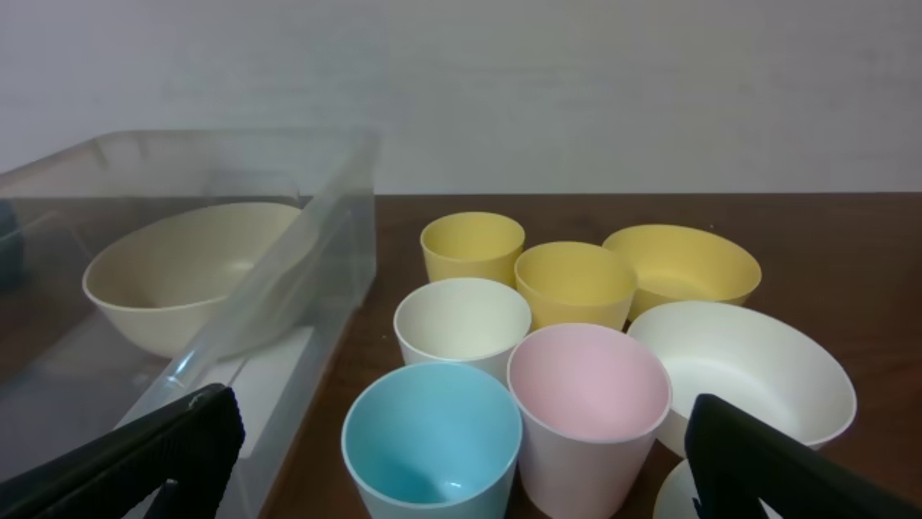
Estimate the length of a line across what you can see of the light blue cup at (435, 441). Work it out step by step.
Real span: about 7.5 cm
Edge pixels: (342, 441), (520, 441)
Span in pixels = 520 - 342 = 178 px
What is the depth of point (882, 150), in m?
0.553
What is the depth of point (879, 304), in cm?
38.9
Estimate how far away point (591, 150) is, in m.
0.582
